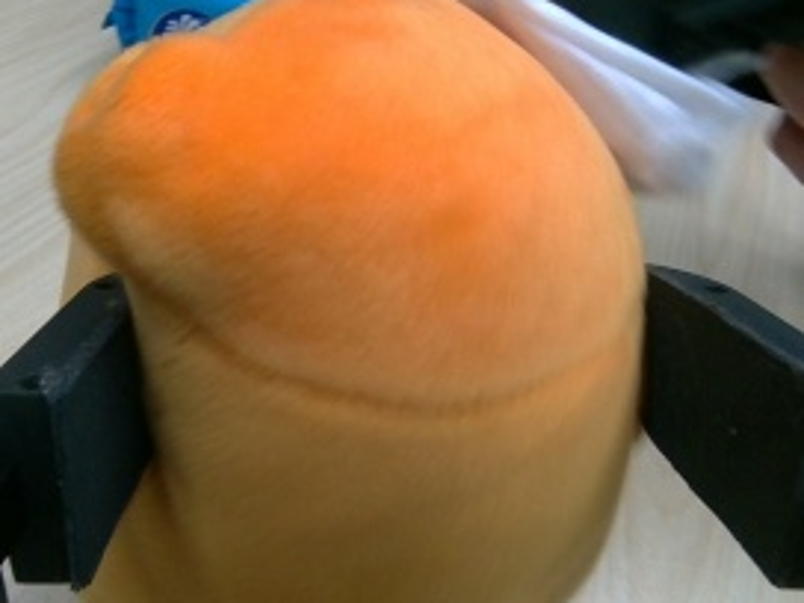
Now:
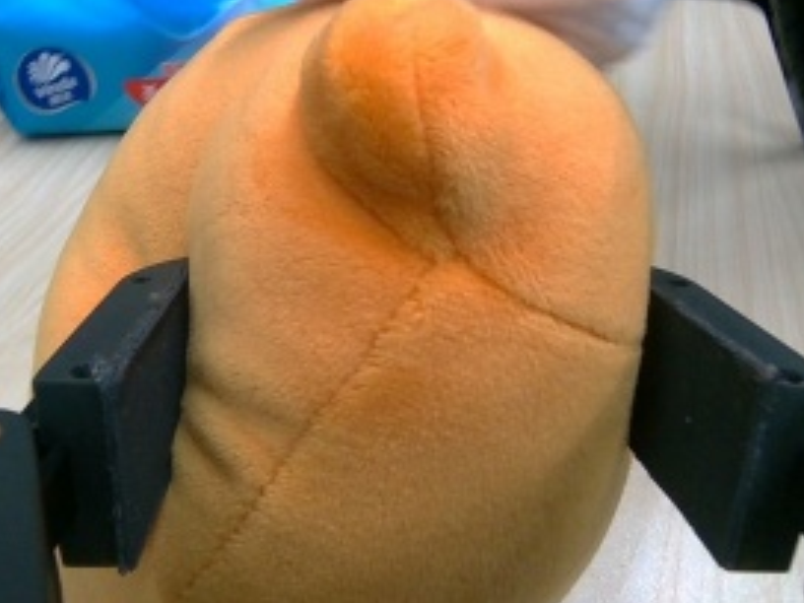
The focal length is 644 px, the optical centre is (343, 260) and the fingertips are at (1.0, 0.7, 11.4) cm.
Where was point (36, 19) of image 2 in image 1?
out of view
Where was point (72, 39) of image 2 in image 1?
[215, 8]
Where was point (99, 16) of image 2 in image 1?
out of view
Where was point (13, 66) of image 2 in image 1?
[153, 19]
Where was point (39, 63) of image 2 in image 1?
[179, 23]
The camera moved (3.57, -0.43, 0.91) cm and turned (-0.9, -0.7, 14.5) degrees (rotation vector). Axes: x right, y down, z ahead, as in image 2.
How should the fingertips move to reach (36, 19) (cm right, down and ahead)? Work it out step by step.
In image 1: out of view, so can't triangulate
Depth by eye ≈ 26.5 cm
Right of the camera = (x - centre x) · depth / focal length = (36 - 343) · 26.5 / 644 = -12.6 cm
Down from the camera = (y - centre y) · depth / focal length = (19 - 260) · 26.5 / 644 = -9.9 cm
Offset = (right, down, depth) - fingertips = (-12.6, -9.9, 26.5) - (1.0, 0.7, 11.4) = (-13.6, -10.6, 15.1) cm
Between the fingers? no
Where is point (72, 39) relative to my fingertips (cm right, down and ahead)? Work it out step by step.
In image 1: (215, 8)
Lens distortion: small
Without the rotation = (215, 8) rotated by (0.9, 0.7, -14.5) degrees = (162, 36)
Disparity in x = 162 - 72 = 90 px
Pixels from centre = 162 - 343 = -181 px
Depth = (focal length · move right - pixels from centre · move ahead) / disparity = (644 · 3.57 - (-181) · 0.91) / 90 = (2299.08 - (-164.71)) / 90 = 2463.79 / 90 = 27.4 cm
Right of the camera = (x - centre x) · depth / focal length = (72 - 343) · 27.4 / 644 = -11.5 cm
Down from the camera = (y - centre y) · depth / focal length = (39 - 260) · 27.4 / 644 = -9.4 cm
Offset = (right, down, depth) - fingertips = (-11.5, -9.4, 27.4) - (1.0, 0.7, 11.4) = (-12.5, -10.1, 16.0) cm
Between the fingers? no
